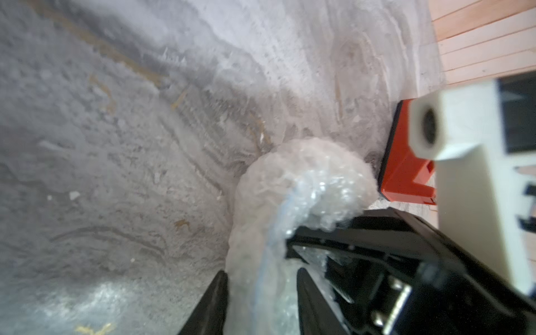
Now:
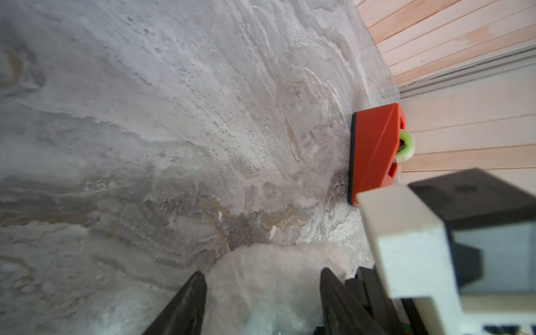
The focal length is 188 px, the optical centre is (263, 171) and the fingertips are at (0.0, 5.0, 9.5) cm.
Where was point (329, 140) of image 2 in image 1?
[371, 117]
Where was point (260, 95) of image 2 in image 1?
[318, 40]
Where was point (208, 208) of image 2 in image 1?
[253, 125]
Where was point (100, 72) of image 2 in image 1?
out of view
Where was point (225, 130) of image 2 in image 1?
[281, 59]
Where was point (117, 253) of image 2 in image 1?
[176, 125]
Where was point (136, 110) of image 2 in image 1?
[214, 3]
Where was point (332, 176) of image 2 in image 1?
[366, 154]
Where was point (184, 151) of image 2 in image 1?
[244, 61]
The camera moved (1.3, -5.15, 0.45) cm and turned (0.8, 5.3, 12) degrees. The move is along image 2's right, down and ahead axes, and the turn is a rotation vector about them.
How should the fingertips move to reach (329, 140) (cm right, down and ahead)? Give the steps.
Same point in image 1: (371, 117)
Lens distortion: small
Without the rotation = (371, 117) rotated by (-0.8, -5.3, -12) degrees = (336, 104)
Parallax in y = 104 - 140 = -36 px
Pixels from centre = 104 - 171 = -67 px
Depth = (focal length · move down - pixels from centre · move ahead) / parallax = (188 · (-5.15) - (-67) · 0.45) / (-36) = (-968.2 - (-30.15)) / (-36) = -938.05 / (-36) = 26.1 cm
Right of the camera ≈ 9.2 cm
Down from the camera ≈ -4.0 cm
From the fingertips = (right, down, depth) - fingertips = (9.2, -4.0, 26.1) - (0.0, 5.0, 9.5) = (9.2, -9.0, 16.6) cm
Between the fingers? no
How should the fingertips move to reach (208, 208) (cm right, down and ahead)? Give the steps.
Same point in image 1: (253, 125)
Lens distortion: small
Without the rotation = (253, 125) rotated by (-0.8, -5.3, -12) degrees = (226, 132)
Parallax in y = 132 - 208 = -76 px
Pixels from centre = 132 - 171 = -39 px
Depth = (focal length · move down - pixels from centre · move ahead) / parallax = (188 · (-5.15) - (-39) · 0.45) / (-76) = (-968.2 - (-17.55)) / (-76) = -950.65 / (-76) = 12.5 cm
Right of the camera ≈ -3.6 cm
Down from the camera ≈ 2.3 cm
From the fingertips = (right, down, depth) - fingertips = (-3.6, 2.3, 12.5) - (0.0, 5.0, 9.5) = (-3.6, -2.7, 3.0) cm
Between the fingers? no
